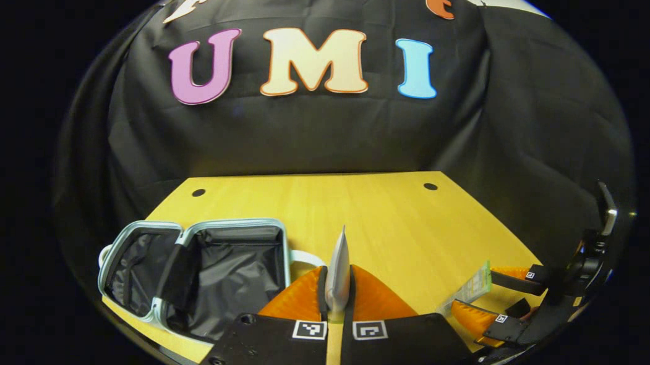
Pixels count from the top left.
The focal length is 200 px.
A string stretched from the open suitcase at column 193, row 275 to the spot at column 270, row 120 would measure 55 centimeters.
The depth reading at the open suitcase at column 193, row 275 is 28 centimeters.
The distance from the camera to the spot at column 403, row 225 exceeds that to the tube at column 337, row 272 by 36 centimeters.
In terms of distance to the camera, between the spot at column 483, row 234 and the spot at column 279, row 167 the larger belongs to the spot at column 279, row 167.
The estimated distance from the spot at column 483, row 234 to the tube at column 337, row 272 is 52 centimeters.
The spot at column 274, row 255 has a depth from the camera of 36 centimeters.
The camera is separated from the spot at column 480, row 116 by 61 centimeters.
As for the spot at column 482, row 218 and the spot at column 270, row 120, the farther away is the spot at column 270, row 120.
